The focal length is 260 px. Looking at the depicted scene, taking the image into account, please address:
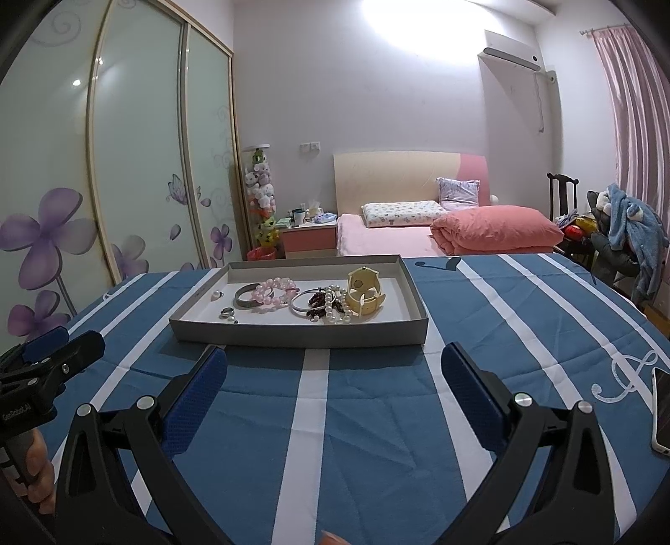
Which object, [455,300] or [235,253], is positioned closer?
[455,300]

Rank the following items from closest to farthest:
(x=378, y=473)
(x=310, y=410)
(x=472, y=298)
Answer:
(x=378, y=473) < (x=310, y=410) < (x=472, y=298)

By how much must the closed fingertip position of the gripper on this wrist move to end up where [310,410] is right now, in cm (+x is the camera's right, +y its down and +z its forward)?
(-2.3, 8.5, 7.5)

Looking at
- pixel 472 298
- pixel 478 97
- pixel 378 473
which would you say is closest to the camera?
pixel 378 473

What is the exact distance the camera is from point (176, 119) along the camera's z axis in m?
1.187

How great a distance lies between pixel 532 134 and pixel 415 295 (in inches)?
117.22

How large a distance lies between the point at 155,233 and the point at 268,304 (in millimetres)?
1159

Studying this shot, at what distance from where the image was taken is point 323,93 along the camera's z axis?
1.914 meters

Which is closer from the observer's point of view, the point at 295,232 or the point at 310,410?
the point at 310,410

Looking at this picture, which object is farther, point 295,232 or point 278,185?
point 278,185

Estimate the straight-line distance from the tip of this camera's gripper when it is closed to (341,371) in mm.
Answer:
136

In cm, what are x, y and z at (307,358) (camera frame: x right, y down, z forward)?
(-3.0, 9.4, 27.1)

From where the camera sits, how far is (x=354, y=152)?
211.9 centimetres

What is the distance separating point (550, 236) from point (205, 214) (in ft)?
7.056

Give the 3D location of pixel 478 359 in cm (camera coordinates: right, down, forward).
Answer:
(15.4, 9.4, 23.4)

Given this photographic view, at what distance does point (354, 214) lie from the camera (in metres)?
2.250

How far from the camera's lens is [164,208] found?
1194mm

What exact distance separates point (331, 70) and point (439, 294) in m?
2.364

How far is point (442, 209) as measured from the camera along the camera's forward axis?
1.877 metres

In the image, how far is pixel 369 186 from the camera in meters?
2.163

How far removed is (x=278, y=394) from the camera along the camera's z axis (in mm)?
224

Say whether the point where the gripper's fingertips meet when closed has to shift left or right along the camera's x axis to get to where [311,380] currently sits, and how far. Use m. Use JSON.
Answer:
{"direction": "left", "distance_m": 0.024}

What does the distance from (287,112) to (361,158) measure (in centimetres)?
80.4

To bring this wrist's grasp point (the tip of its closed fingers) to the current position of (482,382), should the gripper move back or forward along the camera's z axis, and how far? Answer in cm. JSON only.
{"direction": "back", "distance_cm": 5.7}

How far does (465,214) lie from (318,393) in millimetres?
1321

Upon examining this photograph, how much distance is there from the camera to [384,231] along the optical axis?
1.773 meters

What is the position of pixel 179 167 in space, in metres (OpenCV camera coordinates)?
(-0.968, -0.654, 1.305)
